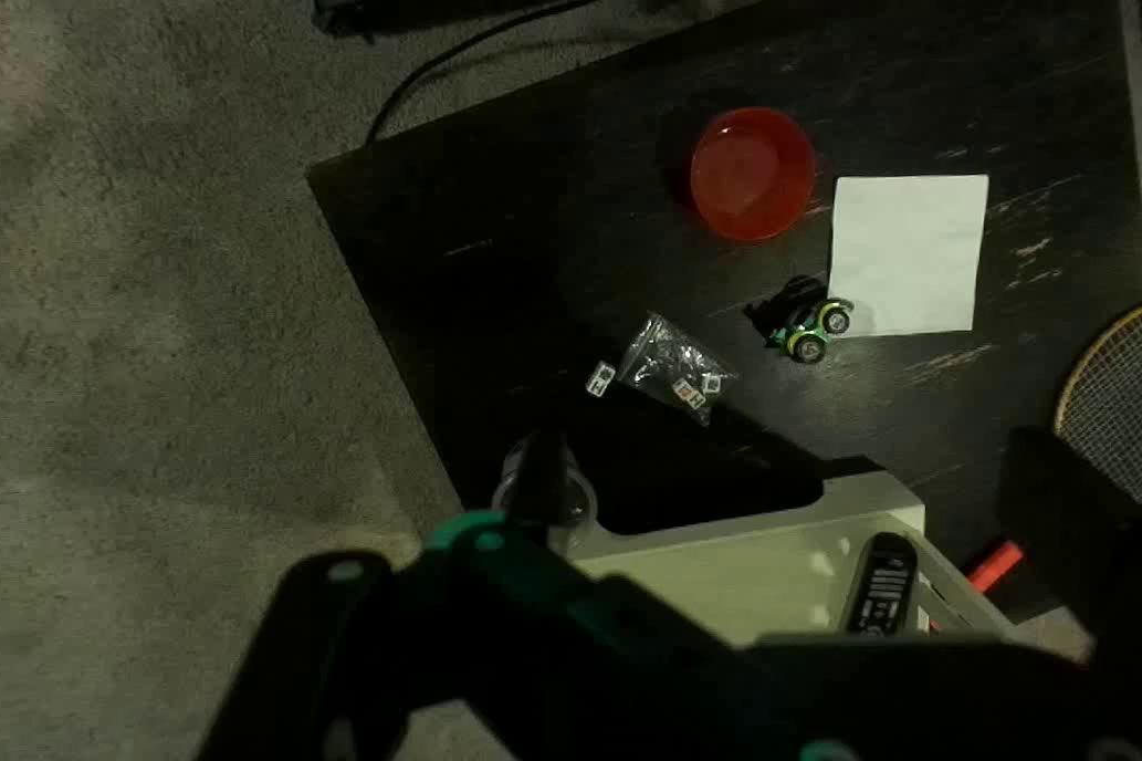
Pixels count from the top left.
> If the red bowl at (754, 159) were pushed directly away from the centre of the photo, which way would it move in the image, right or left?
right
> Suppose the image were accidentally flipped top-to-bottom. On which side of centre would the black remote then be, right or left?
right
